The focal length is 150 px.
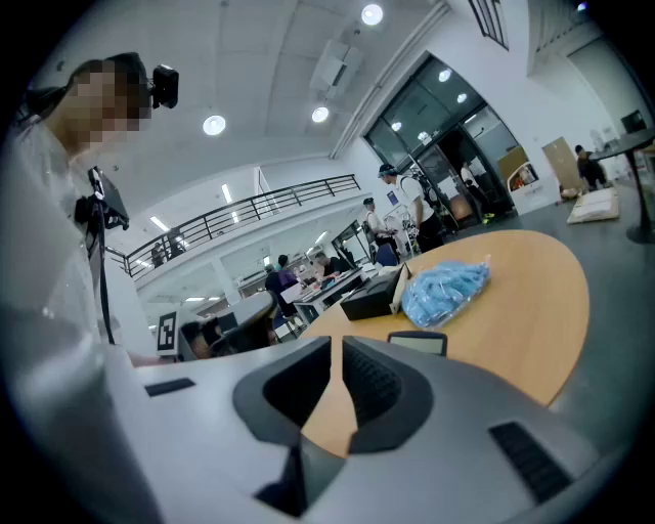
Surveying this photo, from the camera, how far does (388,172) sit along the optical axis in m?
1.675

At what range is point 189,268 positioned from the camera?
278.1 cm

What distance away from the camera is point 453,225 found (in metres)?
3.019

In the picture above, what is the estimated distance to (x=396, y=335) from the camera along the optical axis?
0.273 m

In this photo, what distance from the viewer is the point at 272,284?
2364 mm

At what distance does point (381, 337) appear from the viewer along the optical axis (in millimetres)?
381

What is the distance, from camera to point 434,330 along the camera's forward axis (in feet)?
0.927

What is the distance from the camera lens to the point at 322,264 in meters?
2.798
